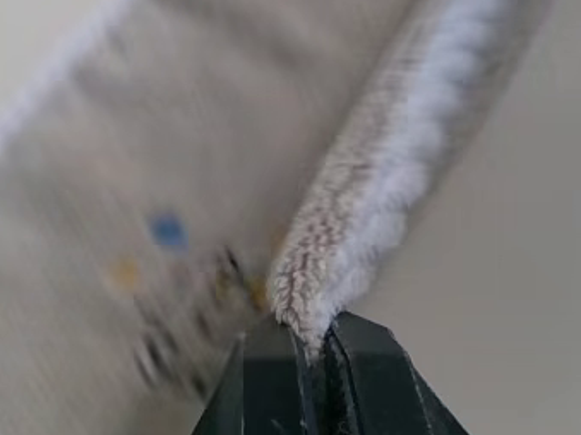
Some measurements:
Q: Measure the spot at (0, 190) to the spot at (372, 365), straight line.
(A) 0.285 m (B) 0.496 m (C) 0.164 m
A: C
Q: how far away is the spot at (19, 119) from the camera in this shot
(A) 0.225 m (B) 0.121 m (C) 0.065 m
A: A
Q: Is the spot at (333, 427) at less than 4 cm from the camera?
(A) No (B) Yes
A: A
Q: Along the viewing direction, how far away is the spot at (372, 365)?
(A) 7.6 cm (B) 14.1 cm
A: A
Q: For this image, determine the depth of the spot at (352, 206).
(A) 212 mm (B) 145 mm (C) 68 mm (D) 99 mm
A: D
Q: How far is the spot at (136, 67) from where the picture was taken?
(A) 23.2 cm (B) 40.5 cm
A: A
